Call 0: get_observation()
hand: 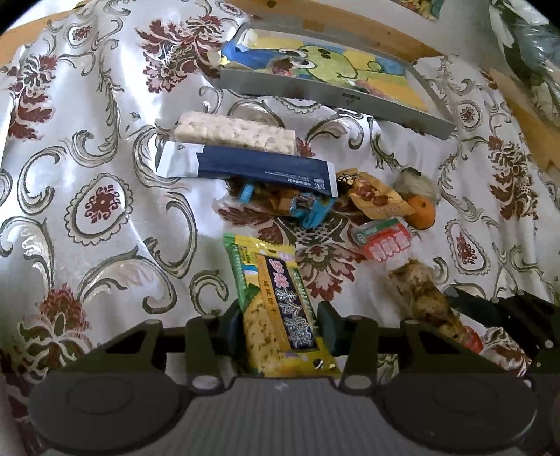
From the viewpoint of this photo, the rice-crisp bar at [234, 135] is 10 inches away.
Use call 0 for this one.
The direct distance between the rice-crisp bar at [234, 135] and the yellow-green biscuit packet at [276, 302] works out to 7 inches.
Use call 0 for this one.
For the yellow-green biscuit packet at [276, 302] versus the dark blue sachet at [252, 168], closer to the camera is the yellow-green biscuit packet.
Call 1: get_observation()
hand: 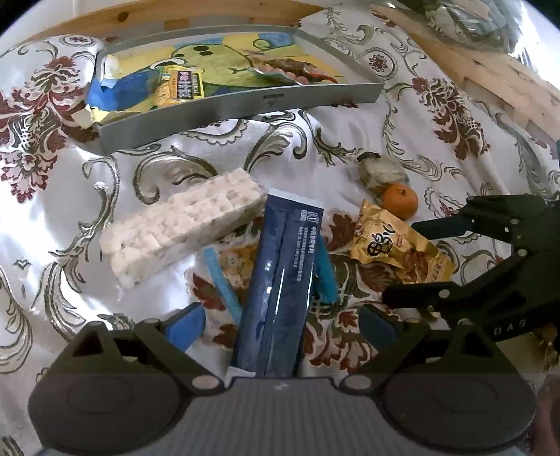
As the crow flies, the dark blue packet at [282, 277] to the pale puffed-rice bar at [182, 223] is 3 inches.
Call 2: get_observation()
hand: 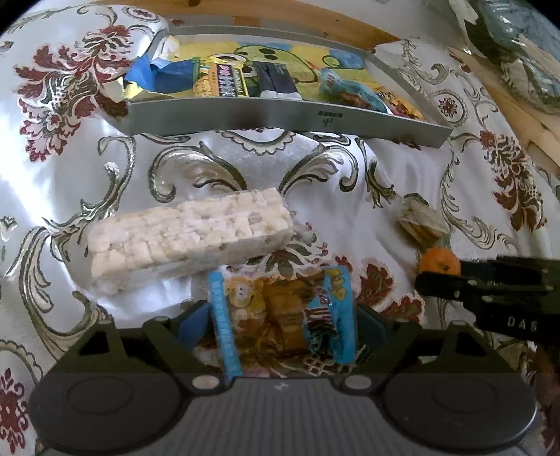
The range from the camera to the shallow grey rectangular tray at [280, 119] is 8 inches.
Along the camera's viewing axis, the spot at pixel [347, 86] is 9 inches out.
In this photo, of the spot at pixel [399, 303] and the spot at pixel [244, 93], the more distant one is the spot at pixel [244, 93].
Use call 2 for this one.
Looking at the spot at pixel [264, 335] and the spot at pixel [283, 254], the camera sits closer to the spot at pixel [264, 335].
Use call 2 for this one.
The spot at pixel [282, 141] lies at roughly 7 inches from the camera.
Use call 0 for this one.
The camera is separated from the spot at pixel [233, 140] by 10 inches.
